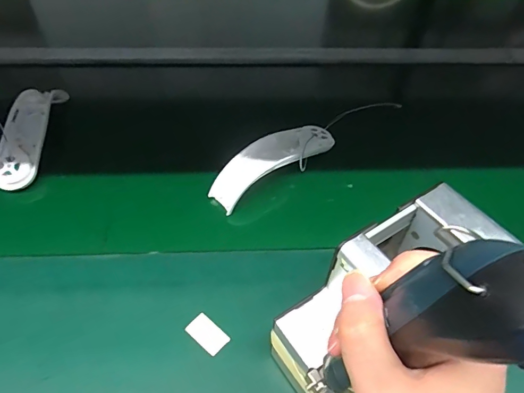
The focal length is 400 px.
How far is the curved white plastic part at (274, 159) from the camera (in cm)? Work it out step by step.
Endpoints: (208, 197), (324, 128)
Actual span ≈ 18.2 cm
Apparent span = √((324 - 208)² + (197 - 128)²) = 135 px
Distance = focal length × actual span / apparent span = 400 × 18.2 / 135 = 53.9 cm
